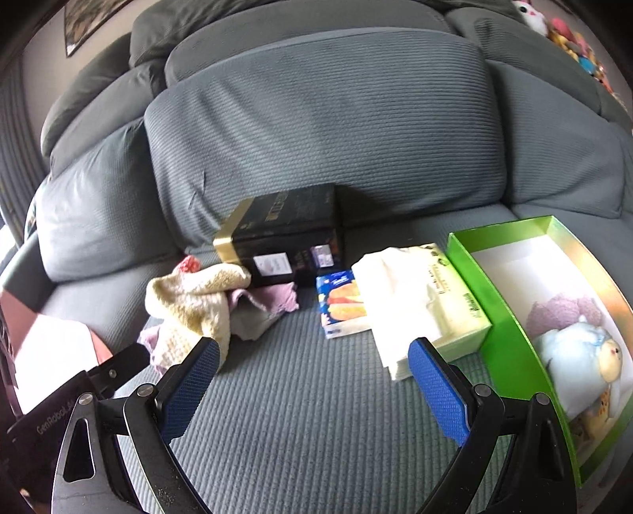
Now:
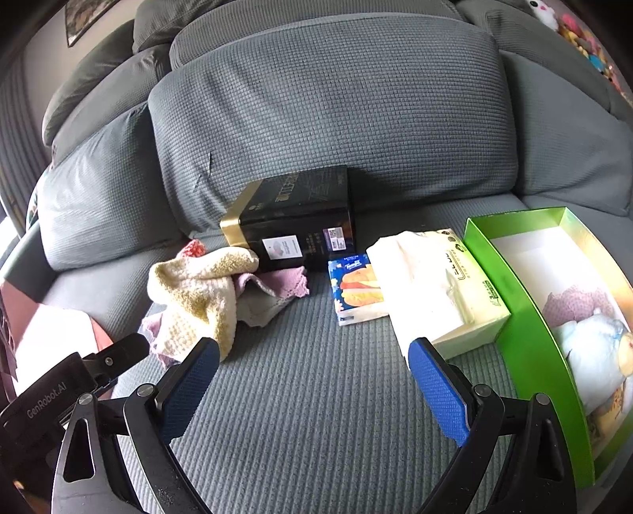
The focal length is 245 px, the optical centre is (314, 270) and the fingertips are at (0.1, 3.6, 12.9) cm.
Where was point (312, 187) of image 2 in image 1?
[300, 206]
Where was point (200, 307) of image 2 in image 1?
[195, 321]
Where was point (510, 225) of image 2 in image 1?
[494, 237]
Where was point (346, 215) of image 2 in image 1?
[332, 233]
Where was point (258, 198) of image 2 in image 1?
[249, 217]
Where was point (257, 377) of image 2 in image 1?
[249, 387]
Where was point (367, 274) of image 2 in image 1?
[352, 289]
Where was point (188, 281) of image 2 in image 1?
[183, 296]
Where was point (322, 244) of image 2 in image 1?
[310, 260]
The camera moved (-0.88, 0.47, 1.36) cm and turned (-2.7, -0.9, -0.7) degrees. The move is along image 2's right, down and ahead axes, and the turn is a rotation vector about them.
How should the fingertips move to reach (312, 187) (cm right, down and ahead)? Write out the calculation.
In image 1: (300, 206)
Lens distortion: small
Without the rotation = (300, 206) rotated by (2.7, 0.9, 0.7) degrees = (305, 193)
Shift in x = 305 - 312 = -7 px, too small to triangulate
Estimated depth ~ 27.6 cm
Right of the camera ~ -0.2 cm
Down from the camera ~ -9.7 cm
From the fingertips = (right, down, depth) - fingertips = (-0.2, -9.7, 27.6) - (0.1, 3.6, 12.9) = (-0.3, -13.3, 14.7) cm
Would closing now pinch that exact spot? no
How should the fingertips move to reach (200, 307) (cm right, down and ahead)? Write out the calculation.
In image 1: (195, 321)
Lens distortion: too large to triangulate
Estimated depth ~ 23.7 cm
Right of the camera ~ -12.1 cm
Down from the camera ~ 3.9 cm
From the fingertips = (right, down, depth) - fingertips = (-12.1, 3.9, 23.7) - (0.1, 3.6, 12.9) = (-12.2, 0.3, 10.8) cm
Would closing now pinch that exact spot? no
